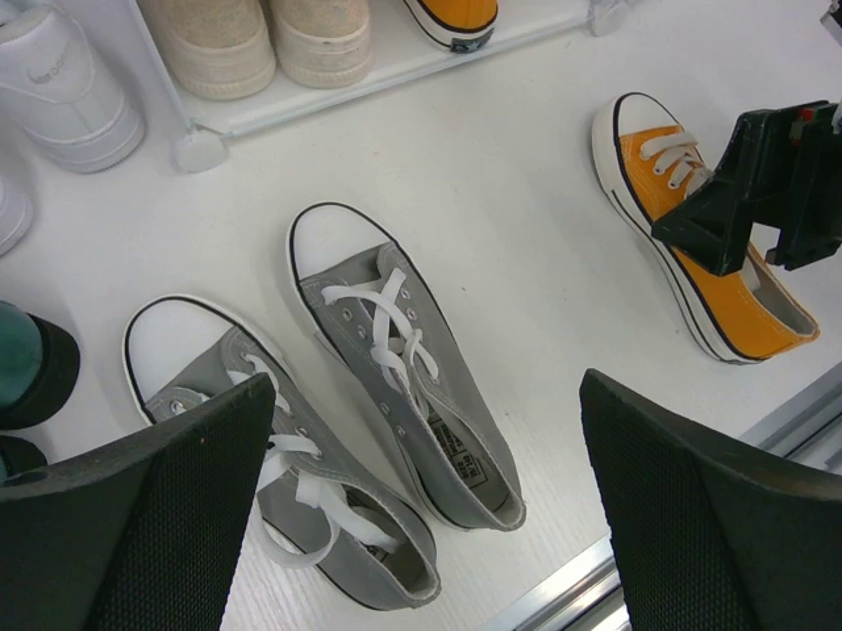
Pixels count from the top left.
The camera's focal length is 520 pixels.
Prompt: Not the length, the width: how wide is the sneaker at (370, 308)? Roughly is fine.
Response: roughly 7 cm

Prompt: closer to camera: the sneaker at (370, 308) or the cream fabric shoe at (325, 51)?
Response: It looks like the sneaker is nearer.

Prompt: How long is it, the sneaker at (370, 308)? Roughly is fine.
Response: I'd put the sneaker at (370, 308) at 24 cm.

